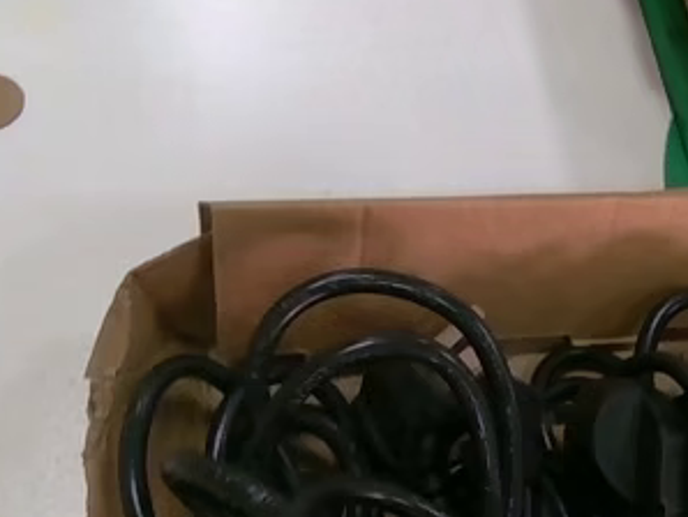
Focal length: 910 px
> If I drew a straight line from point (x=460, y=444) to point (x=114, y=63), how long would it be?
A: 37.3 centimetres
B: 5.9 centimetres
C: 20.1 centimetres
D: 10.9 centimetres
C
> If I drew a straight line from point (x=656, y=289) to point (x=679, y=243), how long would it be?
1.8 centimetres.
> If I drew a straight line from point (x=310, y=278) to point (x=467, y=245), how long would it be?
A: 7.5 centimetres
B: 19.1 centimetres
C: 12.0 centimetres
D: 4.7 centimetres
D
